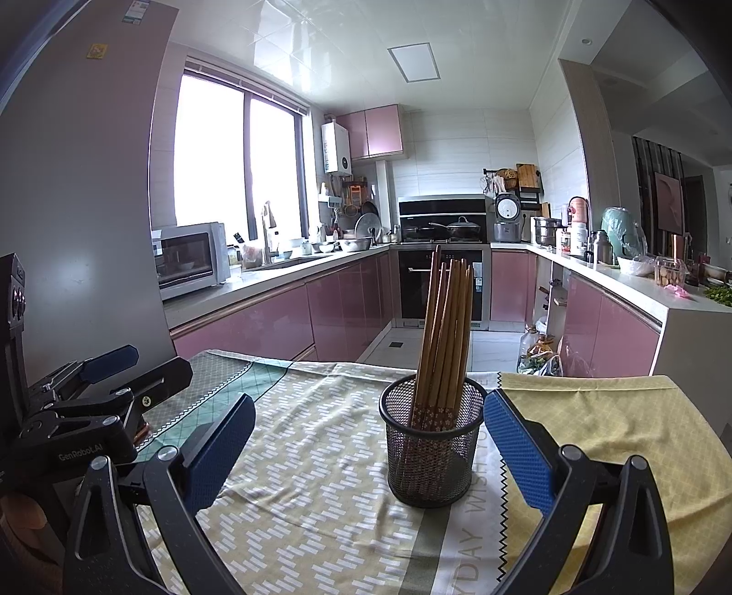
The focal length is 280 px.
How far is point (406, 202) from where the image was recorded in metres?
2.735

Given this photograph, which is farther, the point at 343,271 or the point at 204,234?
the point at 343,271

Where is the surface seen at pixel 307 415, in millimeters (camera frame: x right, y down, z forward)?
(-81, 132, 357)

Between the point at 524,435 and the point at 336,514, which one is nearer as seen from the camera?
the point at 524,435

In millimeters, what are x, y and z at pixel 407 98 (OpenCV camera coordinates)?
(387, -2138, 2122)

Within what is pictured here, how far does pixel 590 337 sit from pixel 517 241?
164.3 centimetres

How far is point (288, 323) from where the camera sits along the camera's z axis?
1.166 meters

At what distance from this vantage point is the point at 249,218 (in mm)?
1770

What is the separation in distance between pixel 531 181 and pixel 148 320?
121.24 inches

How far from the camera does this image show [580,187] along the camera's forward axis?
4.339 feet

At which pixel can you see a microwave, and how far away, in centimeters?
(192,259), 86.8 centimeters

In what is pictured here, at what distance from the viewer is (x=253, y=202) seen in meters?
1.791

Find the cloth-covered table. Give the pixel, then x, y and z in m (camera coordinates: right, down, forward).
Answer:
(320, 457), at (-0.052, 0.156, 0.280)

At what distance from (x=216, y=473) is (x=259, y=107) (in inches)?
97.85

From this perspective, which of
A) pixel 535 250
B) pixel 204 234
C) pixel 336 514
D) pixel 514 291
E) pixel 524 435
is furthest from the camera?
pixel 514 291

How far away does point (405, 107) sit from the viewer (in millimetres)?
2322

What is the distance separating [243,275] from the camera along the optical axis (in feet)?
4.095

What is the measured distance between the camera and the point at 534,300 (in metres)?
2.007

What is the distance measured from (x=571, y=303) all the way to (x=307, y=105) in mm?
2615

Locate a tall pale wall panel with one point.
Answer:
(82,206)

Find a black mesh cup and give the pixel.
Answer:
[432, 441]
